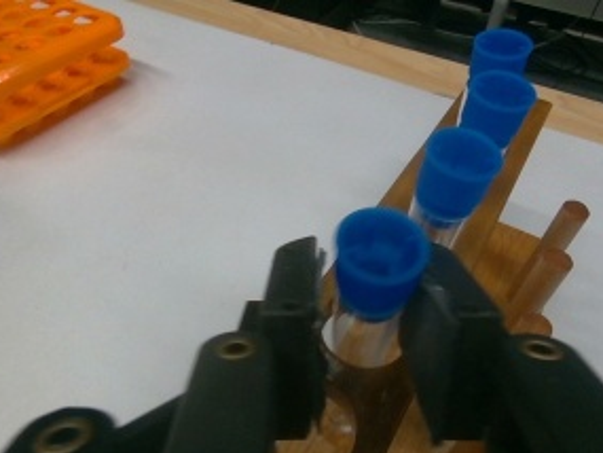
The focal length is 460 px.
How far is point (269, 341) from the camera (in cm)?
7.4
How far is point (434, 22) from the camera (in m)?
1.537
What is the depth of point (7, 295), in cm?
22.1
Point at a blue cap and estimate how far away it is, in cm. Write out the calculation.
Position in the image: (381, 240)
Opposite edges: (382, 208), (382, 318)
Size in the image = 318 - 208 = 110 px
Real size ~ 2.0 cm
Distance = focal length * real size / size in the image = 460 * 2.0 / 110 = 8.4 cm
